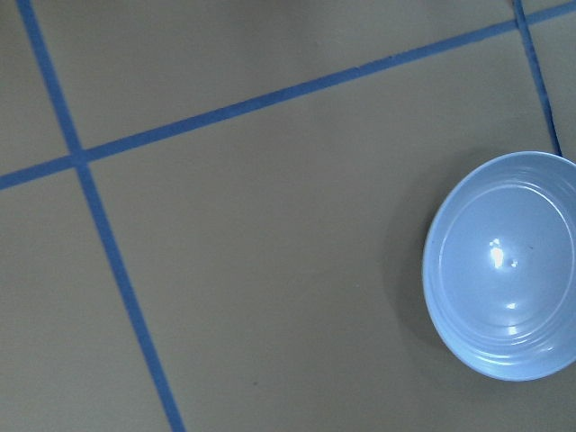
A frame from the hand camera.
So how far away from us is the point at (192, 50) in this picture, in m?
Approximately 0.331 m.
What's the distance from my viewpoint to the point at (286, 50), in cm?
34.6 cm.
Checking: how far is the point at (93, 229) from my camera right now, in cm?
Looks like 32.0 cm.
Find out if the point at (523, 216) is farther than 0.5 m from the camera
No
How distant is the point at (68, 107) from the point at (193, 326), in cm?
My estimate is 19.4 cm.
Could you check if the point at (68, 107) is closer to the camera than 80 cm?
Yes
